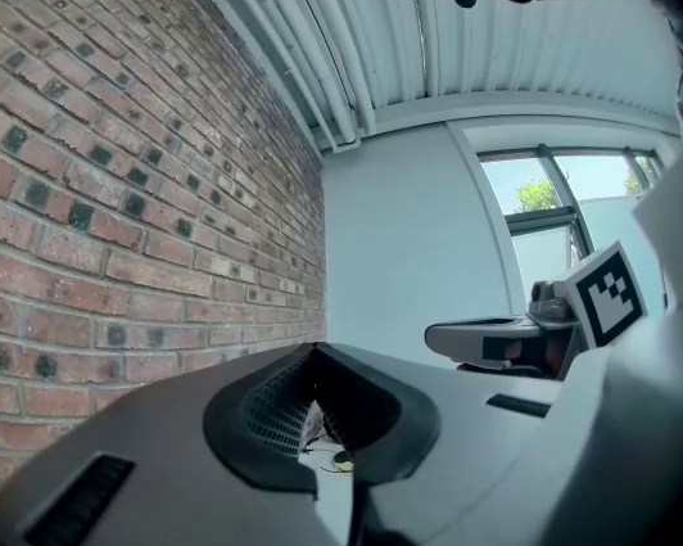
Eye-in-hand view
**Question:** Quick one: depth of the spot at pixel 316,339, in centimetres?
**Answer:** ~100.8cm.

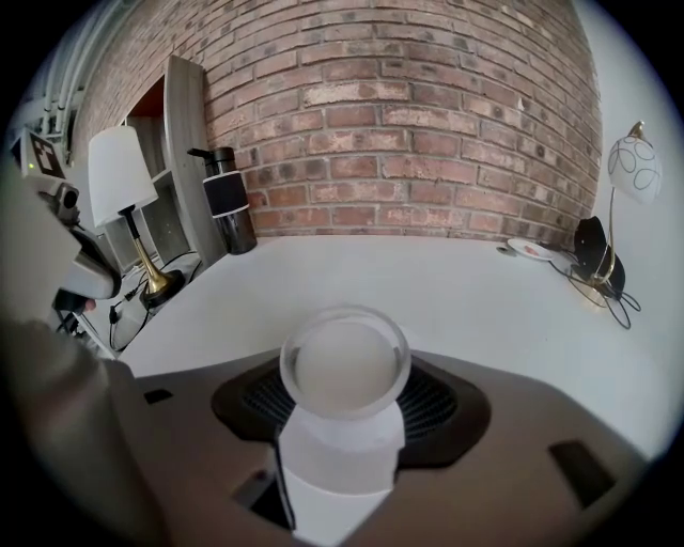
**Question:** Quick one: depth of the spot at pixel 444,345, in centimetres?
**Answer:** ~15.2cm.

